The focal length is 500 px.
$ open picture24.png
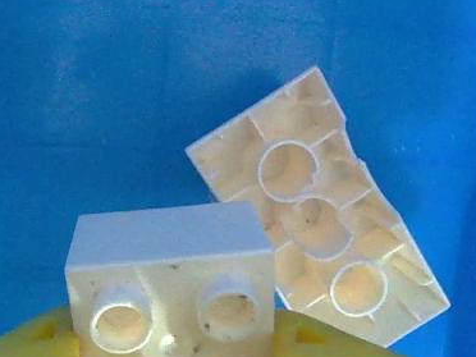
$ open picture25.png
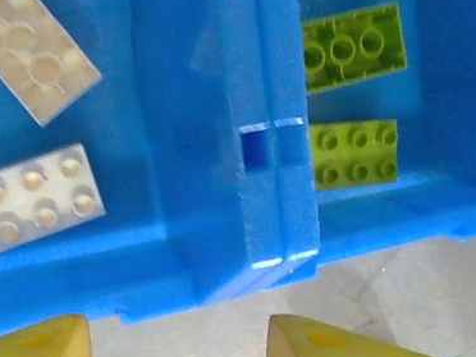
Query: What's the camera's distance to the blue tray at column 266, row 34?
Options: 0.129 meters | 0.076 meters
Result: 0.129 meters
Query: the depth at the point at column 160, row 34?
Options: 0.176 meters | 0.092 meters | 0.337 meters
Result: 0.176 meters
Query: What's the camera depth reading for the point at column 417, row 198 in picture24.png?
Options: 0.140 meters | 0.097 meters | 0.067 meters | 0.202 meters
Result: 0.140 meters
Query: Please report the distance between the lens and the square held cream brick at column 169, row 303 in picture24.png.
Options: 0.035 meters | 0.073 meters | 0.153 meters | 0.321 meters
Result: 0.073 meters
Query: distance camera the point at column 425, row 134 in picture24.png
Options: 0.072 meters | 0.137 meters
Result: 0.137 meters
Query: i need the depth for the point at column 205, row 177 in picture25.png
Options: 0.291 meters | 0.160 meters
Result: 0.160 meters
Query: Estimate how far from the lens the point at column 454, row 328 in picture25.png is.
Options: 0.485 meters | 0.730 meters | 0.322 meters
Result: 0.322 meters
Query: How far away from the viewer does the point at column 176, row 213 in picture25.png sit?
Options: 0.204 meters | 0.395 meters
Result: 0.204 meters
